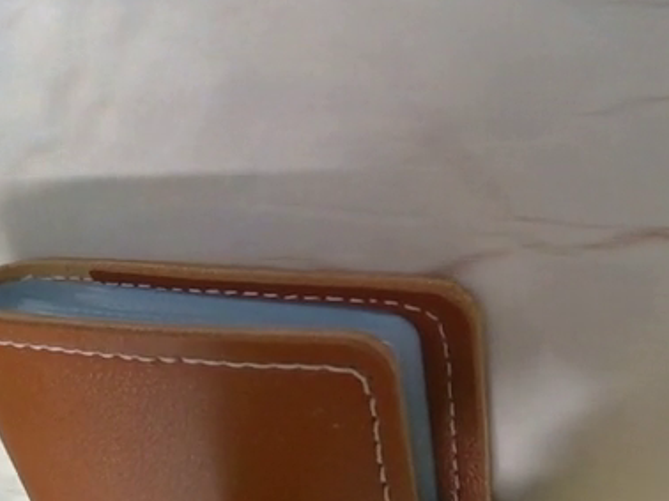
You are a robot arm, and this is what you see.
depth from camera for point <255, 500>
~0.084 m
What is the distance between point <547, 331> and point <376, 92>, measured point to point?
~0.034 m
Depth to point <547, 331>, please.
~0.080 m
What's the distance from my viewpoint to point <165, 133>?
~0.092 m
